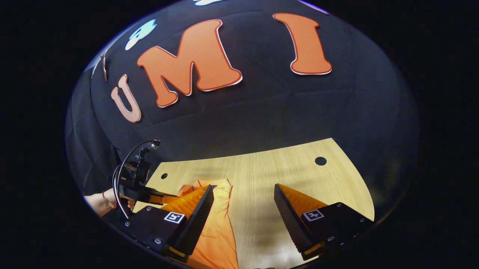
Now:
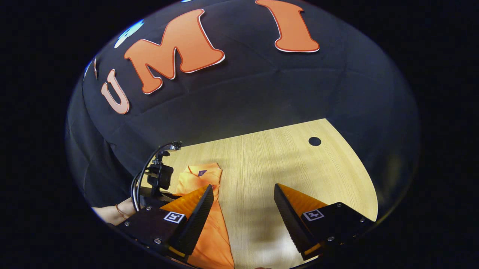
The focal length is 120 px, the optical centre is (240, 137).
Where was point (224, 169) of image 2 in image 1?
[234, 185]
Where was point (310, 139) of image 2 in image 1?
[316, 159]
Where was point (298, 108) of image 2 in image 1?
[307, 129]
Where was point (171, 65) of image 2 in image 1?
[188, 81]
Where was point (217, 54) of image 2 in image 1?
[235, 75]
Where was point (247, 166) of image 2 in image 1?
[256, 183]
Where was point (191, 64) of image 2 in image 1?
[208, 82]
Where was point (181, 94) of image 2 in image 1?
[196, 111]
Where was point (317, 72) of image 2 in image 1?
[327, 94]
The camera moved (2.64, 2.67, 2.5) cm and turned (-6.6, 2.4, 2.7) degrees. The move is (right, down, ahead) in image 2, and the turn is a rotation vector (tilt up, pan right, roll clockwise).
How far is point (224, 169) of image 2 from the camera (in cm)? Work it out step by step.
Match in image 1: (234, 185)
Lens distortion: too large to triangulate
Estimated depth ~ 43.9 cm
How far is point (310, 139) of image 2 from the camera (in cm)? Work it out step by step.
Match in image 1: (316, 159)
Lens distortion: too large to triangulate
Estimated depth ~ 41.0 cm
